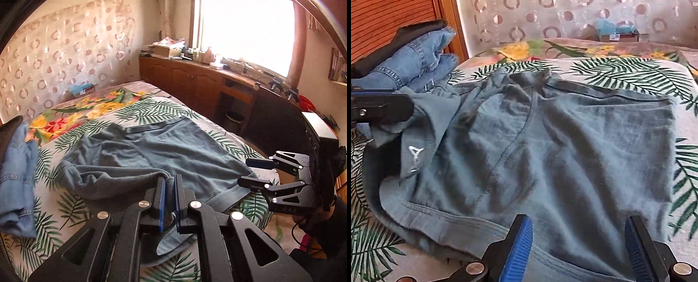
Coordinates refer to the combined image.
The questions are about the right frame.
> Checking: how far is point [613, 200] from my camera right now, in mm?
Roughly 165 mm.
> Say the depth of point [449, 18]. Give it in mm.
Looks like 2086 mm.
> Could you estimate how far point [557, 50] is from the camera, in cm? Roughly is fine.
Close to 133 cm.
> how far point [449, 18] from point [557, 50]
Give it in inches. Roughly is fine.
The distance is about 54 in.
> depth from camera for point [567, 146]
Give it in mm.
Roughly 230 mm.
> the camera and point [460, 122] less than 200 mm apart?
No.
